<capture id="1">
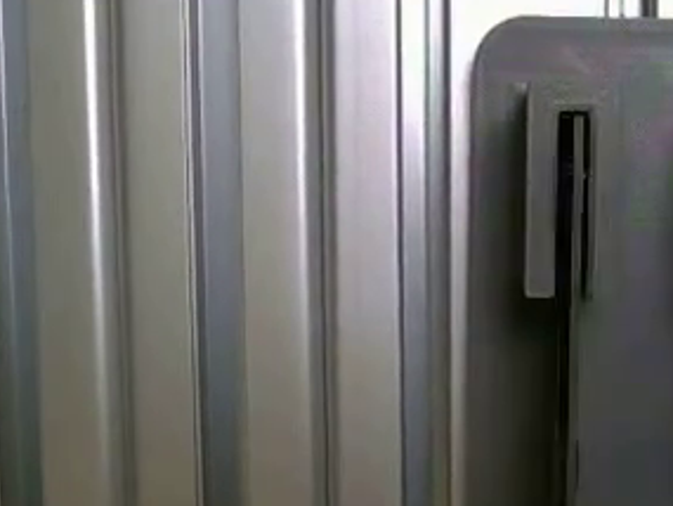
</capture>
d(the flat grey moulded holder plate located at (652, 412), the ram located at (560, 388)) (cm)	1.8
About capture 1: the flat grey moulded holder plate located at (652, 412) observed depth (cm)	16.7
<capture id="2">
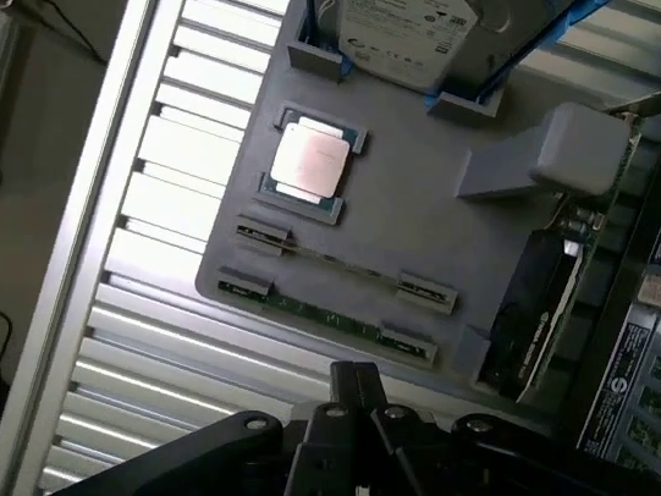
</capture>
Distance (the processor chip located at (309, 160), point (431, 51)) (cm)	9.6
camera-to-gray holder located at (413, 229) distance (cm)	31.5
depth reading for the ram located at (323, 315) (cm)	31.3
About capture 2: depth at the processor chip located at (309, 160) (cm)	29.8
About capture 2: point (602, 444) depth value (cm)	31.4
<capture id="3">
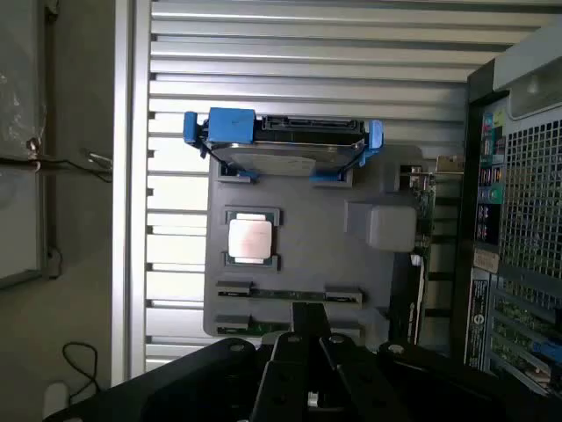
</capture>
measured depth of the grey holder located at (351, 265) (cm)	35.5
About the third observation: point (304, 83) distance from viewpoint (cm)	36.0
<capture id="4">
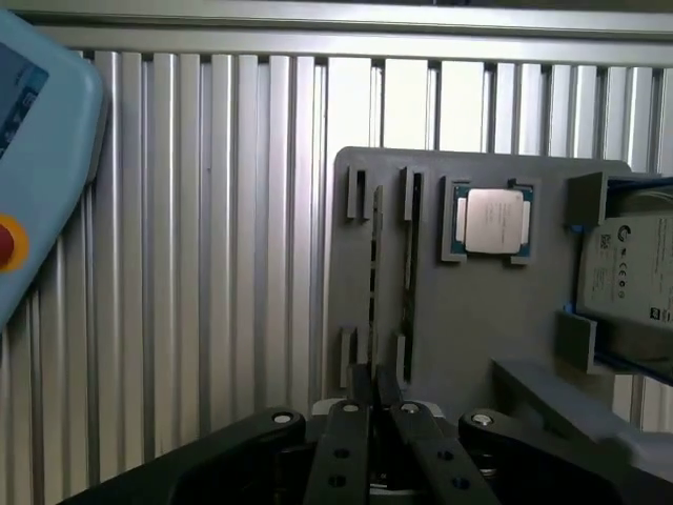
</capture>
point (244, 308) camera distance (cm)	29.4
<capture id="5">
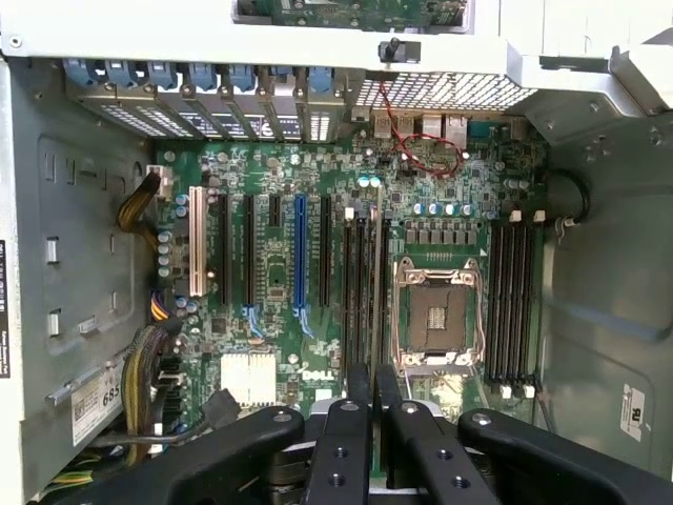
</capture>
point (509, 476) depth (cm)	9.6
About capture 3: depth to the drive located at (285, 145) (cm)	20.7
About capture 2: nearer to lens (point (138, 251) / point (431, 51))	point (431, 51)
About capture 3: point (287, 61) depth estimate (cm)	35.9
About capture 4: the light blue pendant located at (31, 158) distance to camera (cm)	24.9
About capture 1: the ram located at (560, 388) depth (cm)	16.8
